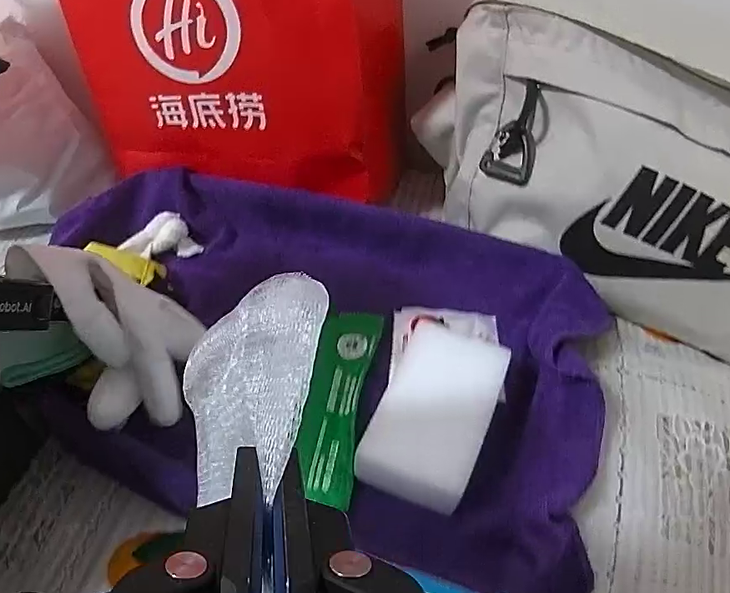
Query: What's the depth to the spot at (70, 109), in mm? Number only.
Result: 369
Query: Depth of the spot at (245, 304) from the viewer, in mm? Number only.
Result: 157
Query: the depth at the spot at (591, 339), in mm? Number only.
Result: 297
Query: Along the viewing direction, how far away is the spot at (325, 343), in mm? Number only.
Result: 286
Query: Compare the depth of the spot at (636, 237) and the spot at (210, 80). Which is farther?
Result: spot at (210, 80)
